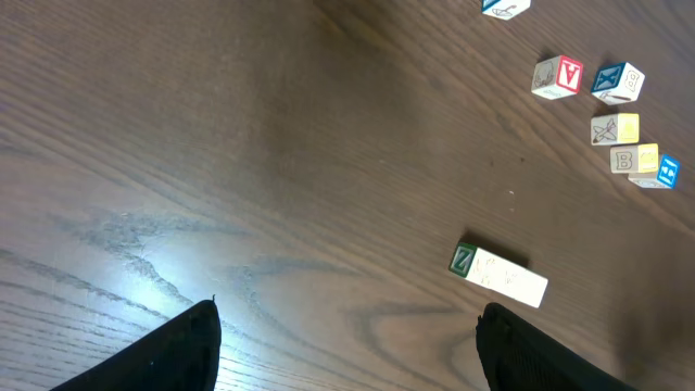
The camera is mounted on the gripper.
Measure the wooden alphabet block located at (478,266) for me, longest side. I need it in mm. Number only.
95

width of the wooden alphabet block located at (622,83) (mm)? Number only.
43

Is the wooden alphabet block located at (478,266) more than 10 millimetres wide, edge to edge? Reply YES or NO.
YES.

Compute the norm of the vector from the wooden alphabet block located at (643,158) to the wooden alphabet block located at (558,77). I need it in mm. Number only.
137

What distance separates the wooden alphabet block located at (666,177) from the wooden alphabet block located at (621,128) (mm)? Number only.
83

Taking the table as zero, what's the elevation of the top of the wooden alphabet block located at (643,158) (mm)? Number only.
32

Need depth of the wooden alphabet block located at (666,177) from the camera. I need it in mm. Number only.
374

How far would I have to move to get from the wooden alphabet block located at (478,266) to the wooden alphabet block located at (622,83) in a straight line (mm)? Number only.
239

